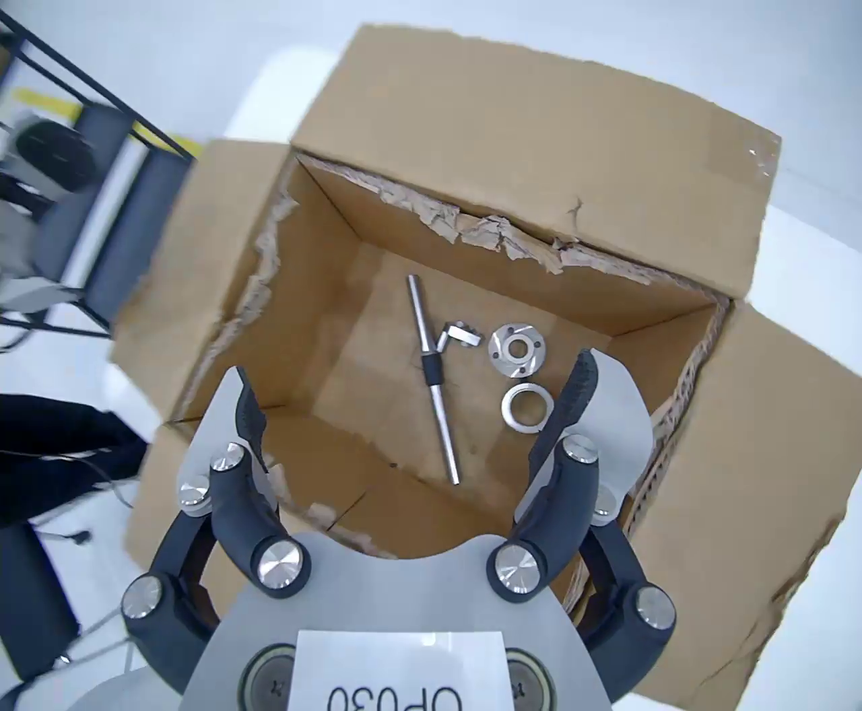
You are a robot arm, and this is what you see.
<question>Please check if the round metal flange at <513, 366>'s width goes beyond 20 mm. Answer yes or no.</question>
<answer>yes</answer>
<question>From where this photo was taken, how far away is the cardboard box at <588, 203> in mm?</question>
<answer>183 mm</answer>
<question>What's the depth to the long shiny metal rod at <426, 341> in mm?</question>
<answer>343 mm</answer>
